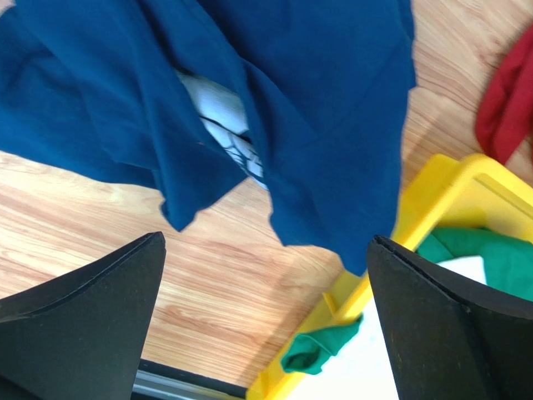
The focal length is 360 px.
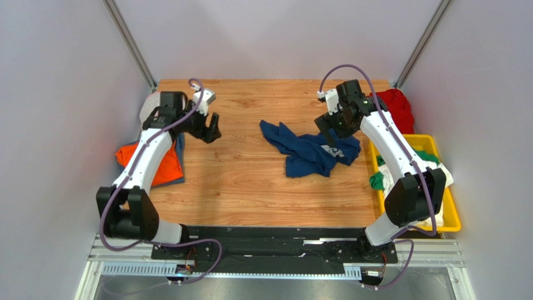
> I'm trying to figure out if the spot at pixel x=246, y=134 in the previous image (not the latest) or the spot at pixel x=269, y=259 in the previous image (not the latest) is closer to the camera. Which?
The spot at pixel x=246, y=134 in the previous image (not the latest), by the look of it.
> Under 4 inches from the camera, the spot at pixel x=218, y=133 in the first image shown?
no
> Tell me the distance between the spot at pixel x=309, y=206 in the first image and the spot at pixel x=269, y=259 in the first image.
Roughly 5.6 inches in a straight line.
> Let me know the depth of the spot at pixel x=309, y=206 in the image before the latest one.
Its depth is about 8.7 inches.
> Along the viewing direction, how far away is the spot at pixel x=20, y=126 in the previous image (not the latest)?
Depth: 9.2 inches.
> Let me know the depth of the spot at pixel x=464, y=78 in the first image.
11.9 inches, roughly.
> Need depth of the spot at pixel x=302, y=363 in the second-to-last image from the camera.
12.1 inches, roughly.
